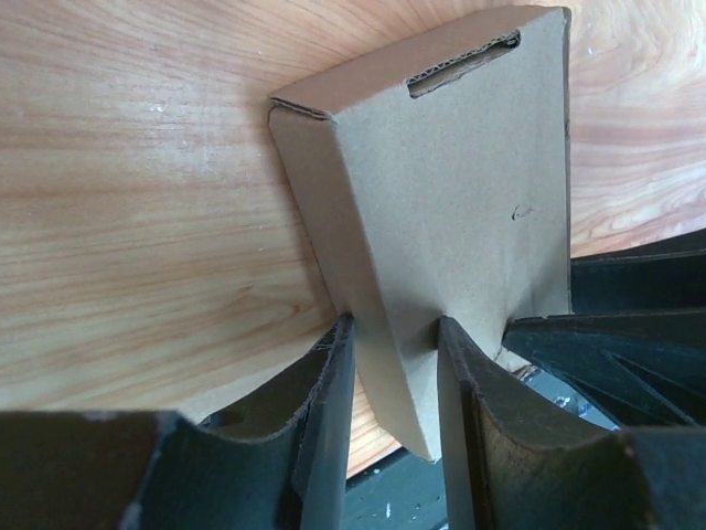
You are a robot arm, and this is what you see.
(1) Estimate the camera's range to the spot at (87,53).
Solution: 9.2 cm
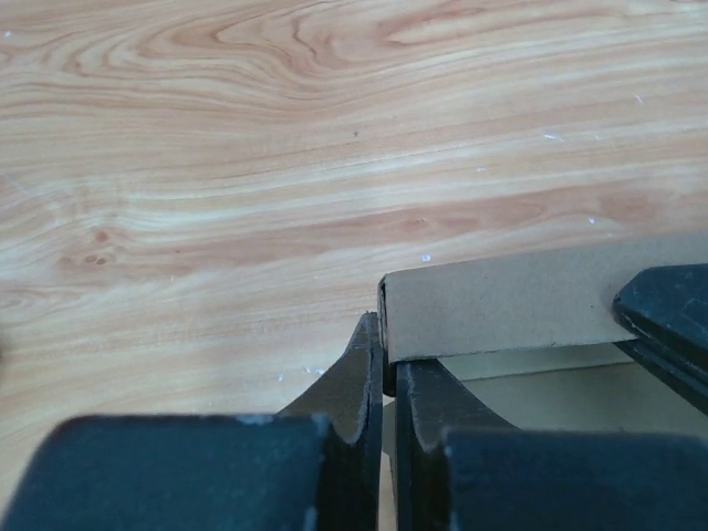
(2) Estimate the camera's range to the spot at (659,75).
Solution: 19.5 cm
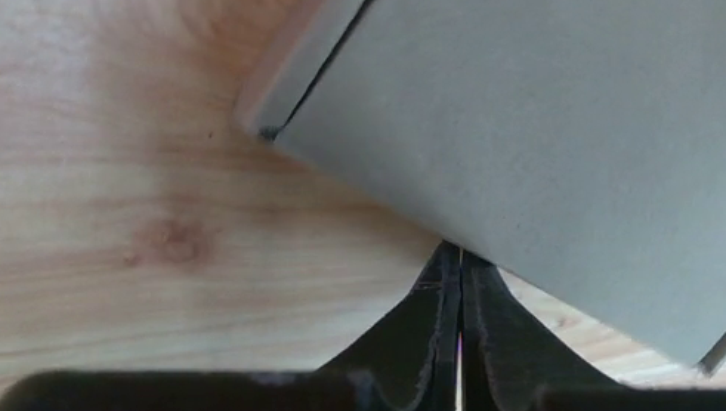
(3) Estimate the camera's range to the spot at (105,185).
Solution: 12.7 cm
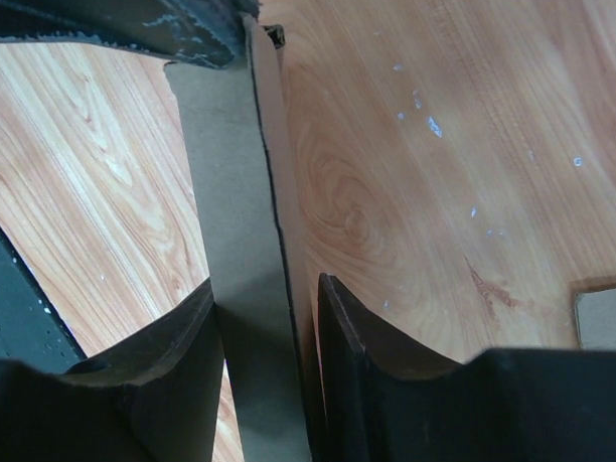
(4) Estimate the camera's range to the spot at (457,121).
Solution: 17.2 cm
